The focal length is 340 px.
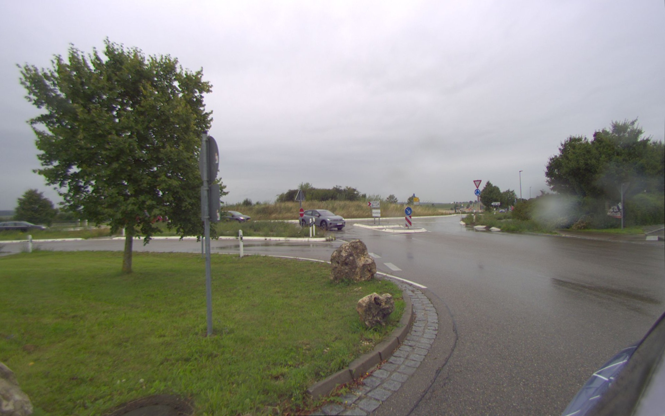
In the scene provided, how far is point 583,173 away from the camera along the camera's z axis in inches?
854

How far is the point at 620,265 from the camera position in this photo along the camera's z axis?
8845 mm

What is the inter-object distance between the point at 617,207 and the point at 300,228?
64.2ft

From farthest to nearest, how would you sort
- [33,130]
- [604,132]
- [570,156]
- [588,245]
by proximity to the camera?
[570,156] → [604,132] → [588,245] → [33,130]

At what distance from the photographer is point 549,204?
2623 cm

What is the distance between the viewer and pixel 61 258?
1604cm

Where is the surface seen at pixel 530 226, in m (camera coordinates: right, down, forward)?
(13.11, 1.40, 22.28)

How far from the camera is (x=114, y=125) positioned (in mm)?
8082

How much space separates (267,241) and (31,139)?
14289 mm

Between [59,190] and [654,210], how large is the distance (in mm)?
31622

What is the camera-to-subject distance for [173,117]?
8074 millimetres

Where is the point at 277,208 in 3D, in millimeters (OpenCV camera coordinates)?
(-6572, 593, 44595)

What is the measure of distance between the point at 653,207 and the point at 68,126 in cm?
3143

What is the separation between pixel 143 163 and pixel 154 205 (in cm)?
113

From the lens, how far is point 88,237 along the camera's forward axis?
2837cm

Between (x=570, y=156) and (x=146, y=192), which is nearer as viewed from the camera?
(x=146, y=192)

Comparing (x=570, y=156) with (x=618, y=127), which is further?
(x=570, y=156)

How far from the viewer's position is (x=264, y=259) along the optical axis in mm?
12201

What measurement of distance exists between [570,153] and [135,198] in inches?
1190

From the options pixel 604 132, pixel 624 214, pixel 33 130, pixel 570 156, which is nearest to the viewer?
pixel 33 130

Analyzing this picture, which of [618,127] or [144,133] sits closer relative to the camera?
[144,133]

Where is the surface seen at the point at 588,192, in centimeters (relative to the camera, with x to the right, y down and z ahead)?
(1688, -73, 2223)

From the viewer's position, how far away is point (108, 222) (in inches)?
291
